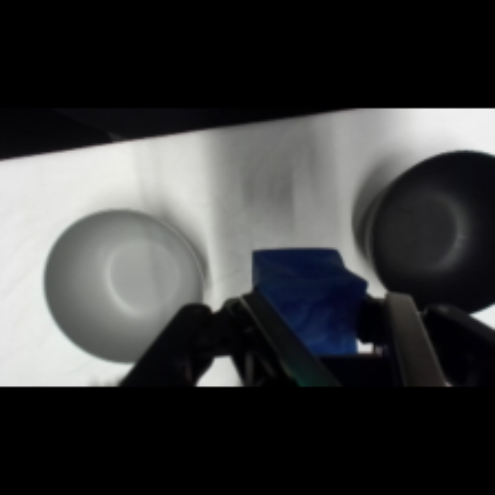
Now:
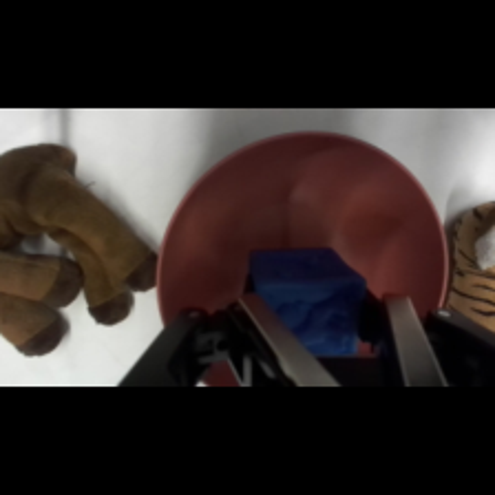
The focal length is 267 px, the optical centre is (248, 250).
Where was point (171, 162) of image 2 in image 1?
[225, 372]
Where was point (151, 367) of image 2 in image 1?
on the gripper
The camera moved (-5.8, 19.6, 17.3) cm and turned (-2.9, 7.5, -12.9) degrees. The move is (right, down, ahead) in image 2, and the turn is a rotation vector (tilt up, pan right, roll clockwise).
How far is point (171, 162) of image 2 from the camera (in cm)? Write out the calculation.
Same point in image 1: (225, 372)
Lens distortion: small
Corrected for the turn = (225, 372) rotated by (2.9, -7.5, 12.9) degrees = (165, 347)
Disparity in y = 347 - 162 = 185 px
Pixels from centre = 347 - 250 = 97 px
Depth = (focal length * move down - pixels from centre * move ahead) / disparity = (267 * 19.6 - 97 * 17.3) / 185 = (5233.2 - 1678.1) / 185 = 3555.1 / 185 = 19.2 cm
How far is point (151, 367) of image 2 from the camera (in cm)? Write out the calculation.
Same point in image 1: it moves with the camera, so can't triangulate
Depth by eye ~ 8.1 cm
